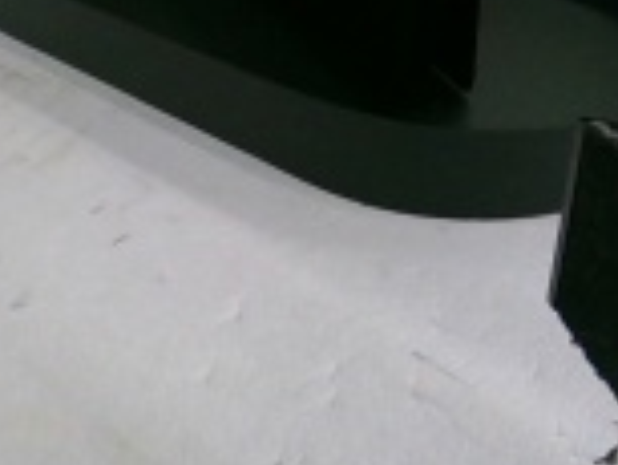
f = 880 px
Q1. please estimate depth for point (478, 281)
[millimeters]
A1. 224

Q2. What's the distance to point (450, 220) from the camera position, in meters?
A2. 0.240

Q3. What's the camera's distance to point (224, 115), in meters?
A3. 0.255

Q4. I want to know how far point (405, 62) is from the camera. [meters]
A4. 0.260

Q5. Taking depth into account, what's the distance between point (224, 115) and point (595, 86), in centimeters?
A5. 11.7

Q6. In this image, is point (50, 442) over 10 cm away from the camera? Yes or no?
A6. yes

